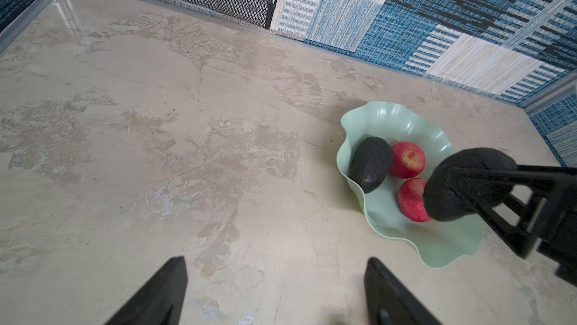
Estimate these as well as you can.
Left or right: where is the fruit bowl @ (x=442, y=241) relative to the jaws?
right
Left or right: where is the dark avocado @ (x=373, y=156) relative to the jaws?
right
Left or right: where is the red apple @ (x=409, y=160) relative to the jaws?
right
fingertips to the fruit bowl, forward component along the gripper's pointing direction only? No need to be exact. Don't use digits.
sixteen centimetres
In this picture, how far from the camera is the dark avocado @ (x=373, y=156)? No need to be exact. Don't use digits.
thirty-four centimetres
